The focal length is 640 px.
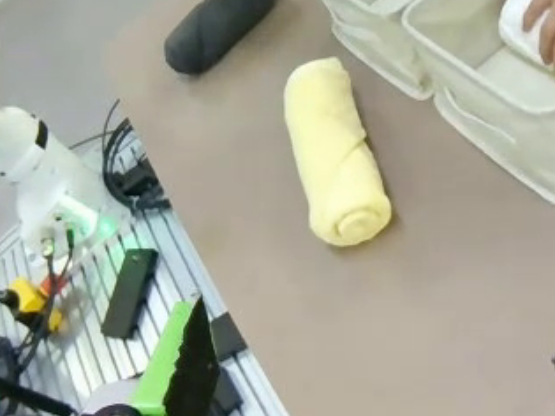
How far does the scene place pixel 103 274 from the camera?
1.059m

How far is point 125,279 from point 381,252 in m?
0.497

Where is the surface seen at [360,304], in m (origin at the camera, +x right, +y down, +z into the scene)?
(0.083, 0.099, 0.645)

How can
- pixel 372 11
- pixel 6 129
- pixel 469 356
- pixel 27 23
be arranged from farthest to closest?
pixel 27 23, pixel 6 129, pixel 372 11, pixel 469 356

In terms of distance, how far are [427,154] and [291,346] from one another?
0.258 meters

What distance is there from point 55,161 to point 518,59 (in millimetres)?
757

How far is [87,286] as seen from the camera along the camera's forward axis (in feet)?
3.506

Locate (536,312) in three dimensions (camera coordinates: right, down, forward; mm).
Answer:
(234, 101, 549)

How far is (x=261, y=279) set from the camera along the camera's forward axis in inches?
28.35

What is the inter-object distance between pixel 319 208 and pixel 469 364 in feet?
0.705

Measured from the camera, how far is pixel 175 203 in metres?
0.848

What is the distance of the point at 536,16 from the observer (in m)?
0.610

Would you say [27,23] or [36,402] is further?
[27,23]

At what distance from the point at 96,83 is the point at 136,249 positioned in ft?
6.316

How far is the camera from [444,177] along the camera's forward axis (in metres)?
0.672

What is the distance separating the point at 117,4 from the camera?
308.6cm

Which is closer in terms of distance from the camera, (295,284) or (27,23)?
(295,284)

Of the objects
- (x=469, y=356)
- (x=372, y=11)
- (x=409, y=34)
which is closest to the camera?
(x=469, y=356)

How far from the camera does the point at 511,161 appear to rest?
60.8 cm

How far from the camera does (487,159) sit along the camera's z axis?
2.148 feet

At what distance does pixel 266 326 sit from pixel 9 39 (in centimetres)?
347.9

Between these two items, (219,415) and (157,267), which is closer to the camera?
(219,415)

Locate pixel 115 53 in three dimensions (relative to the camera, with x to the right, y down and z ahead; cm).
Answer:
(-30.3, -27.5, 113.0)
